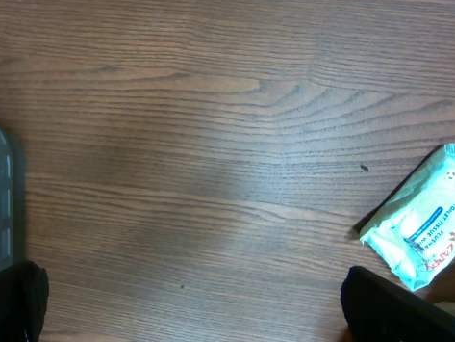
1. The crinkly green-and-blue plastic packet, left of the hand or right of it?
right
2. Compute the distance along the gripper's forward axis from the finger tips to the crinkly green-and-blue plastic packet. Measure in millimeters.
155
